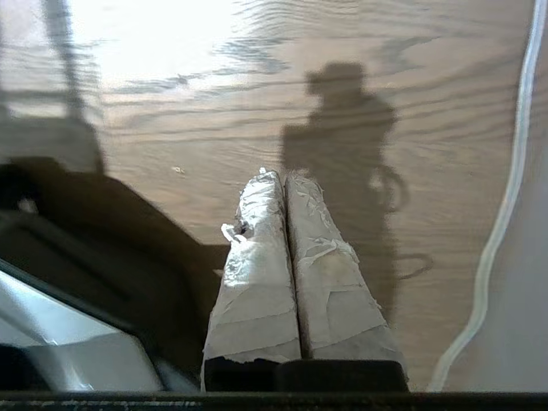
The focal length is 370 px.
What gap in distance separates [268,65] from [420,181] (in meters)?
0.28

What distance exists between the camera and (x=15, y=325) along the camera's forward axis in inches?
12.07

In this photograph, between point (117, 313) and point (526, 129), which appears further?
point (526, 129)

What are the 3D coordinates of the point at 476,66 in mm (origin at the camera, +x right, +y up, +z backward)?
(262, 181, -496)

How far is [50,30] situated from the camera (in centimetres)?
43.7

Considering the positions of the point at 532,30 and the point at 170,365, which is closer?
the point at 170,365

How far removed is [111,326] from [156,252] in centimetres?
25.7

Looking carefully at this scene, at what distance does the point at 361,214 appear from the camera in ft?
1.89

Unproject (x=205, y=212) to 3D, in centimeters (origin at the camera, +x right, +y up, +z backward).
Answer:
(-10.4, -1.0, -55.3)

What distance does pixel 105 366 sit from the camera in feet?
1.12

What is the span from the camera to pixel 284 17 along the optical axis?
453mm

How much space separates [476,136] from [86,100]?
53.8 centimetres

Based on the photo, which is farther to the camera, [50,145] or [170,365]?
[50,145]

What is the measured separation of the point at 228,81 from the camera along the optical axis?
47.9 cm

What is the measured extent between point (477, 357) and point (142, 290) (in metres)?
0.68

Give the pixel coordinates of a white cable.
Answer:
(511,190)

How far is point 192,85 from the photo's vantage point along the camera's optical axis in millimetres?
477

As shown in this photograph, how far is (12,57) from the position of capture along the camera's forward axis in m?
0.45
